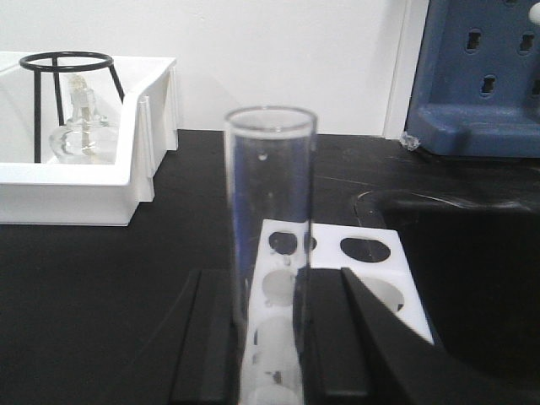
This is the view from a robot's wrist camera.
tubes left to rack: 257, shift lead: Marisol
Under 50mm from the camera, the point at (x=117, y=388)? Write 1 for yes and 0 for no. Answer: 0
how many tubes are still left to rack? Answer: There are 257 tubes left to rack.
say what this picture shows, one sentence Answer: A clear tube is held upright between dark gripper fingers above a black benchtop, with a white holed rack behind it.
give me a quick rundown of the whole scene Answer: It looks like a lab bench with a black top and a sunken dark basin on the right. A clear tube is up front at the gripper, with a white rack with round holes behind it. There's a white open-sided bin with a glass vessel and a black ring stand on the left, and a blue pegboard at the upper right.
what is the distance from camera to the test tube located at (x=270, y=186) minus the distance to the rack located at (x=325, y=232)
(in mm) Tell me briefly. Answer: That's about -168mm.
